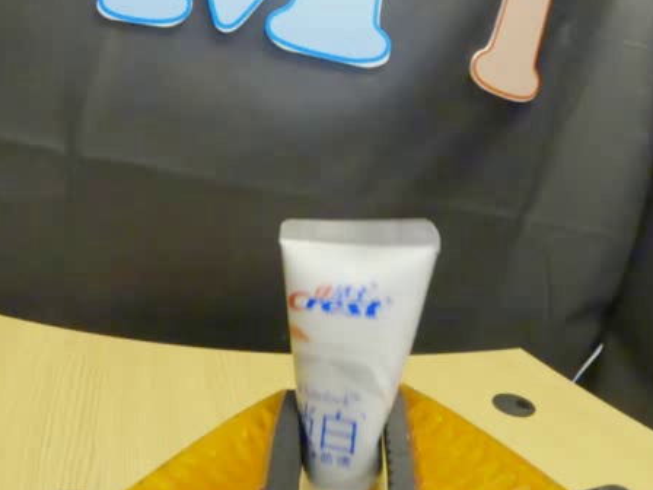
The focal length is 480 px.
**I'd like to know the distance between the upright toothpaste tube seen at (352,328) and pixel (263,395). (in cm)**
41.2 cm

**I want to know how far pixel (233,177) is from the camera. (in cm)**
60.4 cm

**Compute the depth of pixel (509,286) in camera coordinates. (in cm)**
80.8 cm

